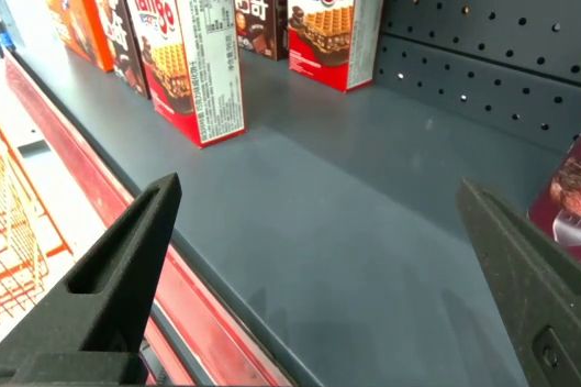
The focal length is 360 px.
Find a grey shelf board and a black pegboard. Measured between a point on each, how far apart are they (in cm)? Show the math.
Grey shelf board: at (320, 236), depth ≈ 25.2 cm
Black pegboard: at (529, 104), depth ≈ 33.7 cm
Difference in the image plane ≈ 23.4 cm
Depth difference = 33.7 − 25.2 = 8.5 cm
Straight-line distance = √(difference in the image plane² + depth difference²) = √(23.4² + 8.5²) = 24.9 cm
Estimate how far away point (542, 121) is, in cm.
33.6
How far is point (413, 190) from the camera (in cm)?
29.0
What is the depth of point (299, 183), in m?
0.296
